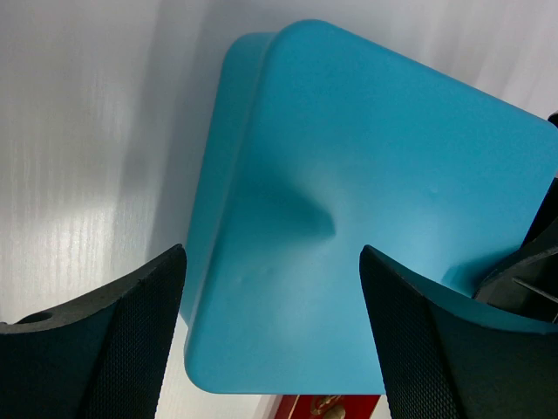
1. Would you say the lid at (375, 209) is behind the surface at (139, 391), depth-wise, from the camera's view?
Yes
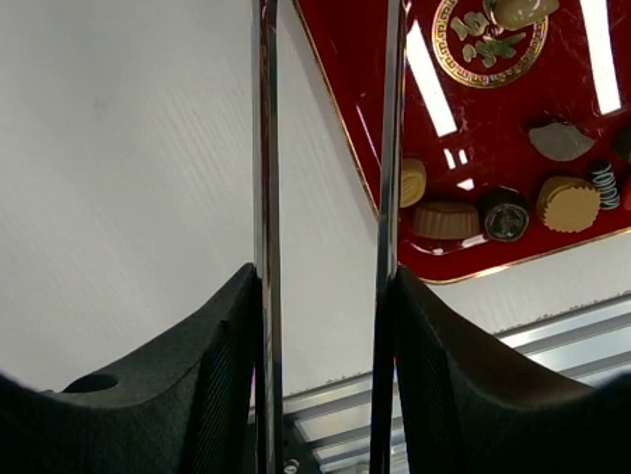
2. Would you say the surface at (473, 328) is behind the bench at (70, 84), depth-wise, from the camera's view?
No
